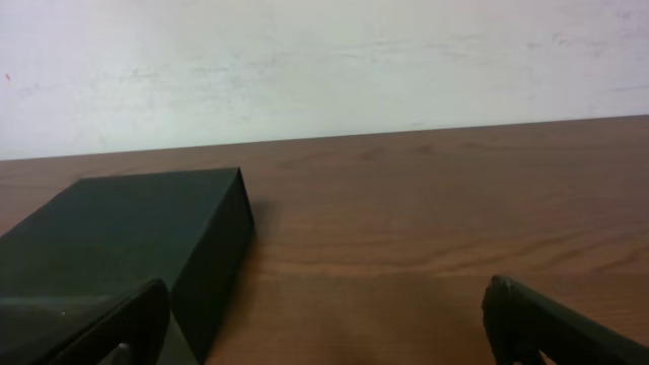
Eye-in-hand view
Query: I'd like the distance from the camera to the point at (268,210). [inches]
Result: Close to 17.0 in.
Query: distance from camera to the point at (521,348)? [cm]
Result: Around 8.1 cm.
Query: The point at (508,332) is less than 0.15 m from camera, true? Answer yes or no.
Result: yes
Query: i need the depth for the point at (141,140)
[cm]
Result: 66.3 cm, roughly.
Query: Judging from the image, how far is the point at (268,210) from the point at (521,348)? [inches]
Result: Around 14.6 in.
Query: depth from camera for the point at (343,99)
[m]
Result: Maybe 0.582 m.
